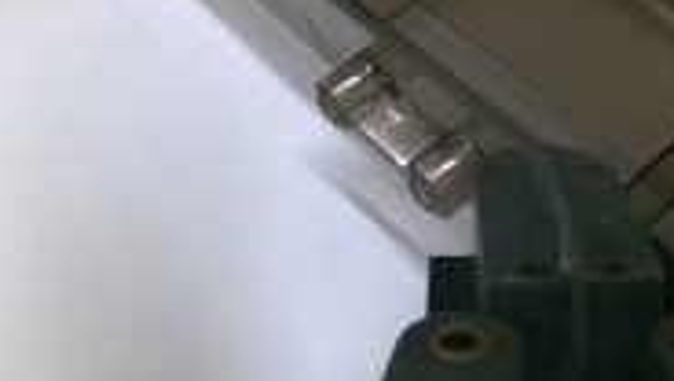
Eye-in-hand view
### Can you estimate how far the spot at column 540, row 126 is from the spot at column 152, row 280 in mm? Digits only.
76

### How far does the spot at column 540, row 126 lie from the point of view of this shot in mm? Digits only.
142

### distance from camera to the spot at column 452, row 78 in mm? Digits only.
109

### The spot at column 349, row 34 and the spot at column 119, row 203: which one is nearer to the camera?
spot at column 349, row 34

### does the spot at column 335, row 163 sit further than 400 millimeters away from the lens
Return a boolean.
false

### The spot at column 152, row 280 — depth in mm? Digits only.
152

